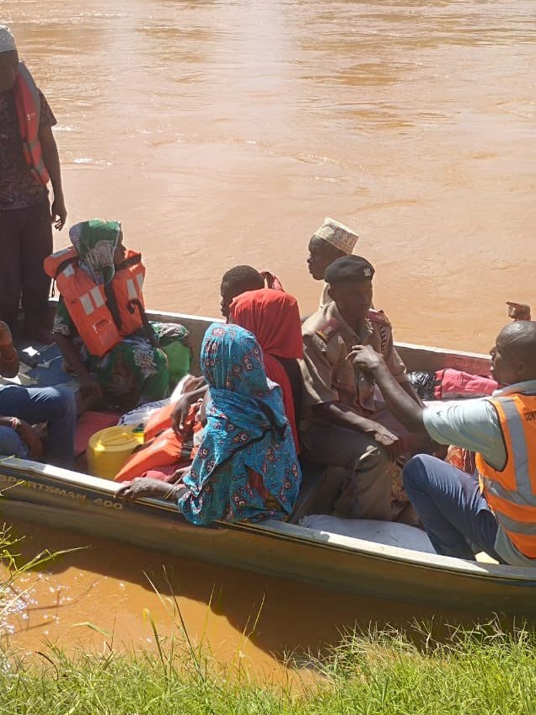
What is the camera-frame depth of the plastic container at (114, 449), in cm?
439.1
